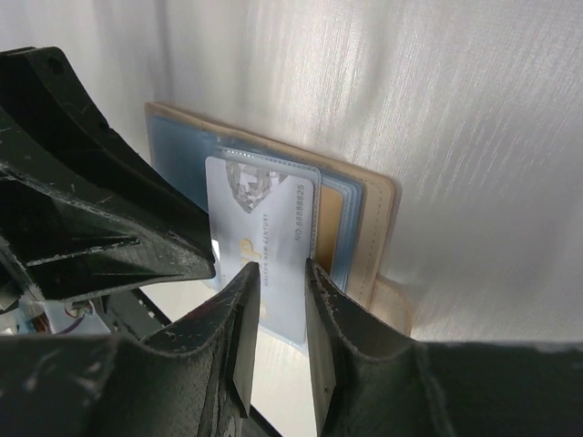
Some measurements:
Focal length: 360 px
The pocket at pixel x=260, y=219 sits 15.5 centimeters from the camera.
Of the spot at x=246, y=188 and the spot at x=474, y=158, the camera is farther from the spot at x=246, y=188.
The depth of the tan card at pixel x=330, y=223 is 13.9 centimeters.
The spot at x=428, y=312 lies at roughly 12.9 centimeters from the camera.
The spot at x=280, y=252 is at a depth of 15.6 centimeters.
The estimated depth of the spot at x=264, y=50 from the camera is 13.9 centimeters.
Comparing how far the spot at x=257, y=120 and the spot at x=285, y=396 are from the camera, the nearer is the spot at x=257, y=120.
